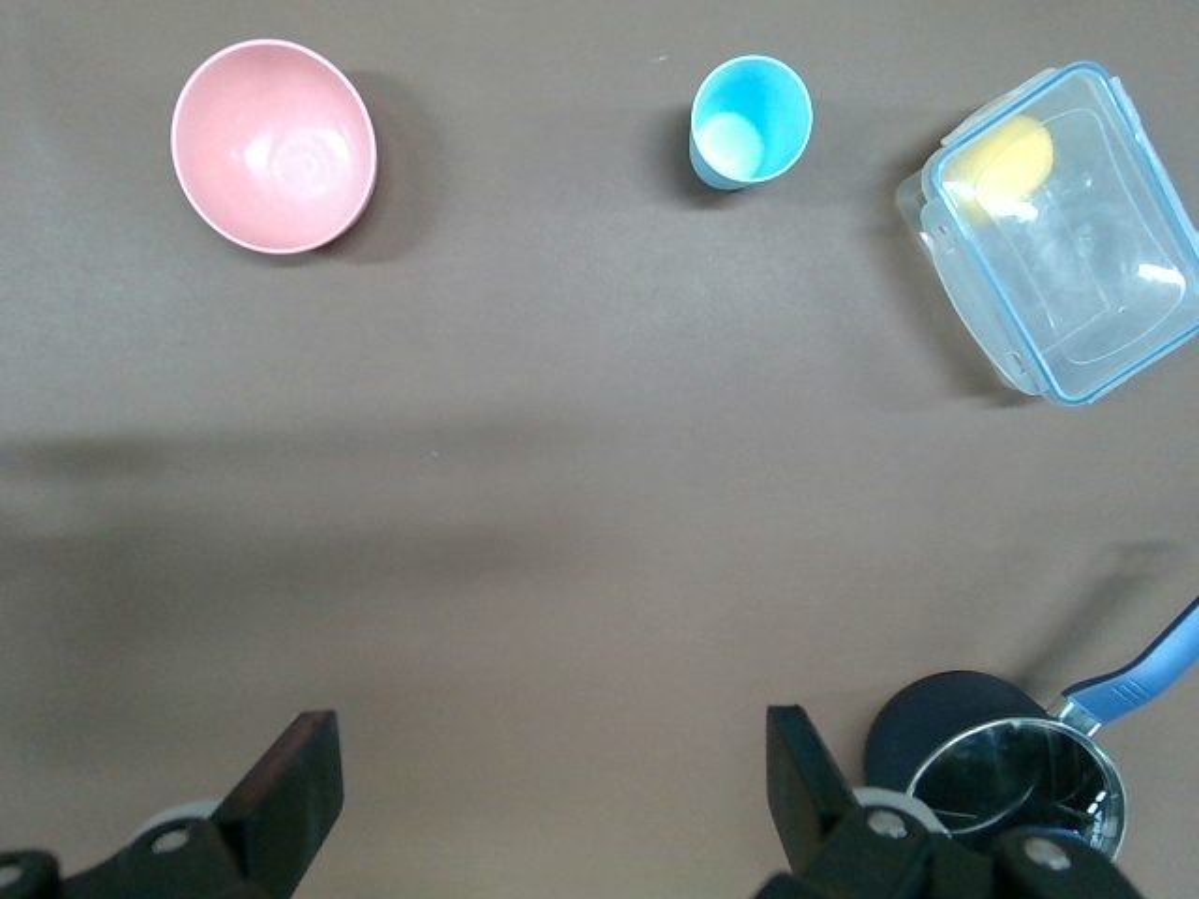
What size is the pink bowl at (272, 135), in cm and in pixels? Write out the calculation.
Physical size ~ 13.3 cm
Edge pixels: (203, 218), (343, 77)
Apparent size = sqrt((343 - 203)**2 + (218 - 77)**2) = 199 px
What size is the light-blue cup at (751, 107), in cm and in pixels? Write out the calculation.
Physical size ~ 8.9 cm
Edge pixels: (751, 57), (751, 184)
Apparent size = 184 - 57 = 127 px
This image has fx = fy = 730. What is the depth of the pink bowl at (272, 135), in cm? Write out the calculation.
Depth = focal length * physical size / apparent size = 730 * 13.3 / 199 = 48.8 cm
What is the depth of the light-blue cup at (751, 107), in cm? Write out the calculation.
Depth = focal length * physical size / apparent size = 730 * 8.9 / 127 = 51.2 cm
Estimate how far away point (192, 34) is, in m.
0.507
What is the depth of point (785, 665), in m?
0.598
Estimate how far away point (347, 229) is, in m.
0.495
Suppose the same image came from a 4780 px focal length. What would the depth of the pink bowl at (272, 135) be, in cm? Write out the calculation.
Depth = focal length * physical size / apparent size = 4780 * 13.3 / 199 = 319.5 cm
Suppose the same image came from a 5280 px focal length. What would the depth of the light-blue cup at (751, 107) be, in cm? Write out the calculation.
Depth = focal length * physical size / apparent size = 5280 * 8.9 / 127 = 370.0 cm
